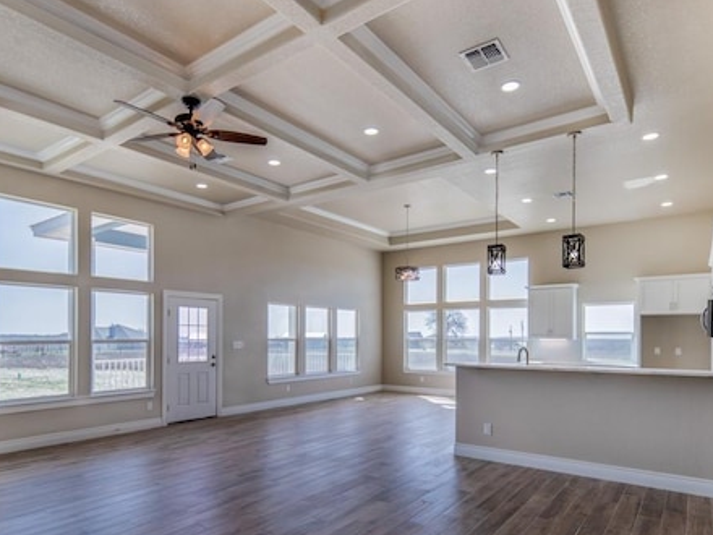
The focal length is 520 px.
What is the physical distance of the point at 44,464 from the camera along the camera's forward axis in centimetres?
532

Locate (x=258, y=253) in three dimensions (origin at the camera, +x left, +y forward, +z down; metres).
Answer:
(1.72, 9.07, -0.26)

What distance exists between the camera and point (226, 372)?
8.40 metres

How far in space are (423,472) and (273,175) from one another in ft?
13.1

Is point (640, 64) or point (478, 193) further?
point (478, 193)

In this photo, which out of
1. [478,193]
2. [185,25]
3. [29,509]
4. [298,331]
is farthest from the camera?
[298,331]

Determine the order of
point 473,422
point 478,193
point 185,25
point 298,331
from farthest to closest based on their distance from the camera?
point 298,331 > point 478,193 > point 473,422 > point 185,25

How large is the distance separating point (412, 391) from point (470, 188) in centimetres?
562

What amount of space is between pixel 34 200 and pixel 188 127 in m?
3.28

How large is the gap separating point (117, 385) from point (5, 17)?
507 centimetres

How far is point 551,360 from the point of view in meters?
9.50

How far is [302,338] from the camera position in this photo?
986 centimetres

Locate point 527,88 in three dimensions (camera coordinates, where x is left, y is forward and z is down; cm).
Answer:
(-141, 426, -149)

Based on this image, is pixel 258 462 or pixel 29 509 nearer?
pixel 29 509

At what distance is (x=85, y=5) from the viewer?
317cm

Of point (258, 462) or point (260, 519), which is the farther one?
point (258, 462)

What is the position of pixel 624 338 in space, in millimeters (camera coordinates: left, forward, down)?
(-4506, 8938, 1165)

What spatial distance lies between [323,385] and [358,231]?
309 centimetres

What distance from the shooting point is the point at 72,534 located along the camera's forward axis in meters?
3.61

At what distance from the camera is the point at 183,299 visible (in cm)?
786

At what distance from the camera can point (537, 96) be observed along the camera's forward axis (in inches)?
174

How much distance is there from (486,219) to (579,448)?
211 inches

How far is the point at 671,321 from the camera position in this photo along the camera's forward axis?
870cm
